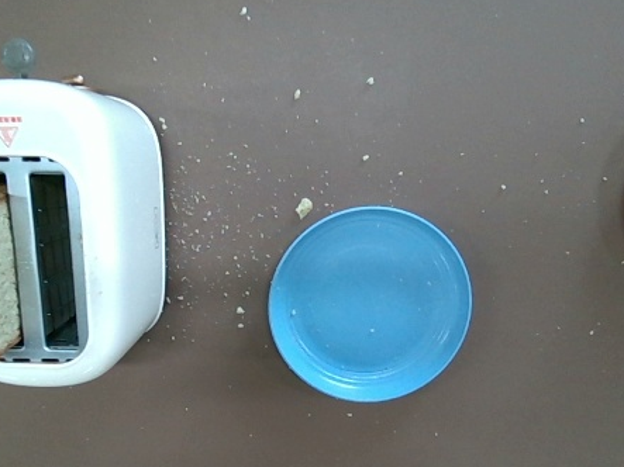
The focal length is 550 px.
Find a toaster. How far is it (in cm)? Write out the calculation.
Position in the image: (72, 149)
Edges: (40, 81), (59, 384)
Apparent span = √((59 - 40)² + (384 - 81)²) = 304 px
Physical span ≈ 21.4 cm
Distance from the camera = focal length · physical span / apparent span = 550 · 21.4 / 304 = 38.7 cm
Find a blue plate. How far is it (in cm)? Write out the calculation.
Position in the image: (371, 300)
Edges: (269, 304), (471, 304)
Apparent span = 471 - 269 = 202 px
Physical span ≈ 19.6 cm
Distance from the camera = focal length · physical span / apparent span = 550 · 19.6 / 202 = 53.4 cm
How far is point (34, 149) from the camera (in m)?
0.365
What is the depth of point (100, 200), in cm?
37.9
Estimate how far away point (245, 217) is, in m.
0.534
